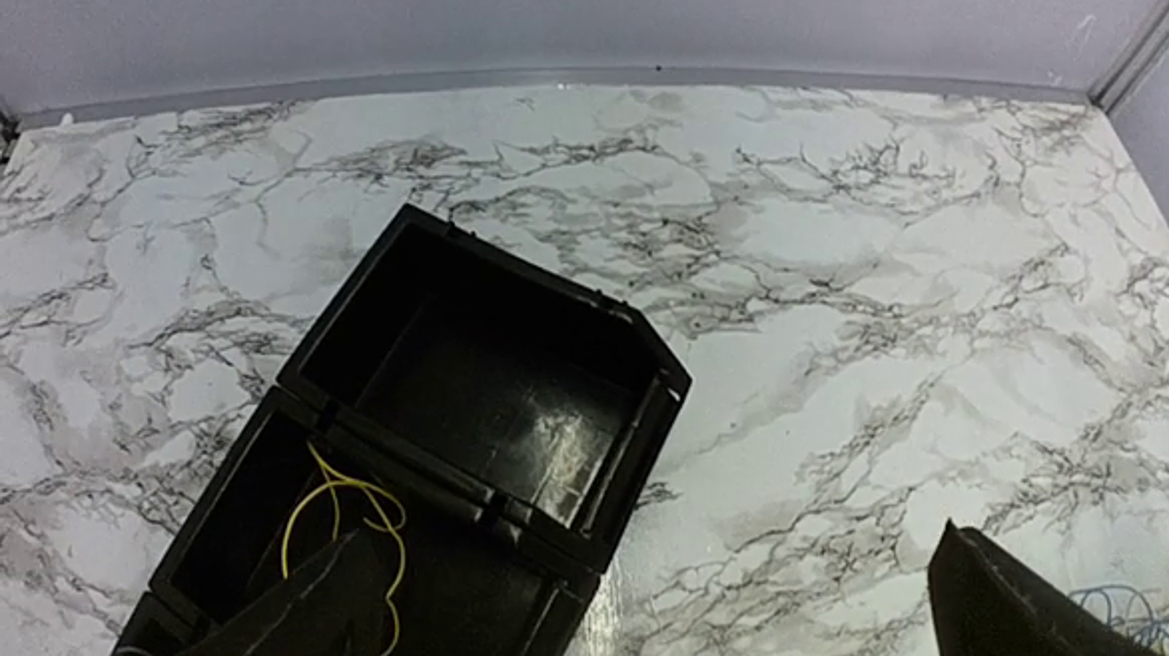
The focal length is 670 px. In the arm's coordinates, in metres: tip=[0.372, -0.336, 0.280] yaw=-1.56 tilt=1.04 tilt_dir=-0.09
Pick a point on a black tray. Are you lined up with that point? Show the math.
Black tray: at (507, 381)
Where the gripper would land if lowered straight down: (578, 618)
Gap right in the picture ≈ -0.044 m
Gap up in the picture ≈ 0.135 m
Picture right, in the arm's axes = (cos(yaw), sin(yaw)) = (cos(-1.56), sin(-1.56)) = (0.011, -1.000)
Picture up, in the arm's axes = (-sin(yaw), cos(yaw)) = (1.000, 0.011)
Move = gap right × picture right + gap up × picture up = -0.044 × (0.011, -1.000) + 0.135 × (1.000, 0.011) = (0.135, 0.045) m
Goal = tip + move = (0.372, -0.336) + (0.135, 0.045) = (0.507, -0.291) m
Length of the move = √(0.135² + 0.045²) = 0.142 m
Lined up (within 0.02 m)? 0.142 ≥ 0.02, so no
